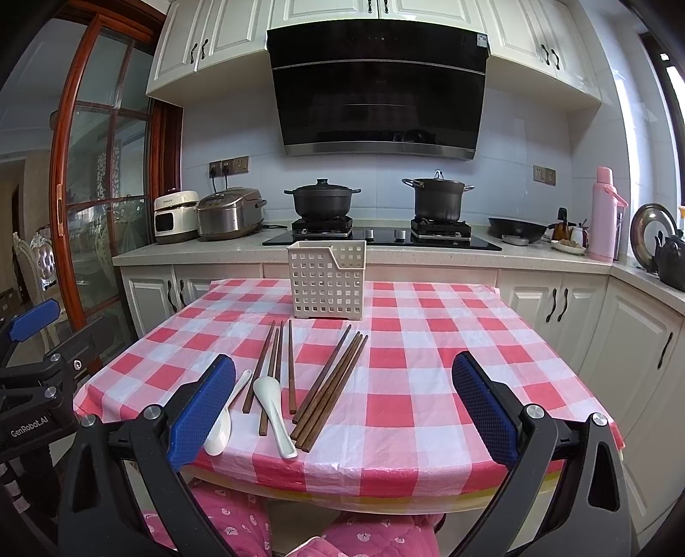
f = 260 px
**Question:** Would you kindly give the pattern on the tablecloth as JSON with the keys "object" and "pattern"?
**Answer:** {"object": "tablecloth", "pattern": "checkered"}

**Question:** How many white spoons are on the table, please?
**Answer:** There are two white spoons on the table.

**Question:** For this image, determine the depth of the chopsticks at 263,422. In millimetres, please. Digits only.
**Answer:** 265

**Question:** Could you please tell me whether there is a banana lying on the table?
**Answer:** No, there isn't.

